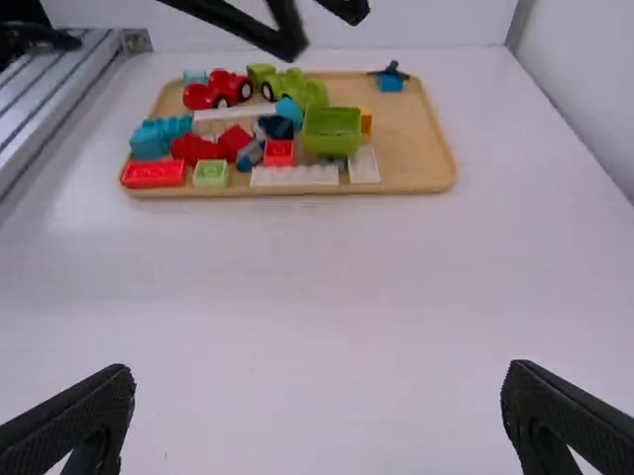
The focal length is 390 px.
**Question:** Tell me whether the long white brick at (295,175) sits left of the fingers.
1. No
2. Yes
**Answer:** 2

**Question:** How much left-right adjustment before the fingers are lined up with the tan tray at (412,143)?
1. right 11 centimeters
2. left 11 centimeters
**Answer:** 1

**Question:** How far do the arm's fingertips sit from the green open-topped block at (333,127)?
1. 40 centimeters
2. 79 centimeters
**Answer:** 1

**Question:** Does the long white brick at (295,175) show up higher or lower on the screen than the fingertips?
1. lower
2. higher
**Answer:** 2

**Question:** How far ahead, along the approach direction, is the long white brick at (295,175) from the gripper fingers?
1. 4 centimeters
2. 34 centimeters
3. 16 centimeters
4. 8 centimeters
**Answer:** 2

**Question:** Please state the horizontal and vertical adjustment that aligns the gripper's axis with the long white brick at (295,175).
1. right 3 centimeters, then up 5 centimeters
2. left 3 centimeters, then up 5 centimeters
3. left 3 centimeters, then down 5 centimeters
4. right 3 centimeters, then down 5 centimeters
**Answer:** 3

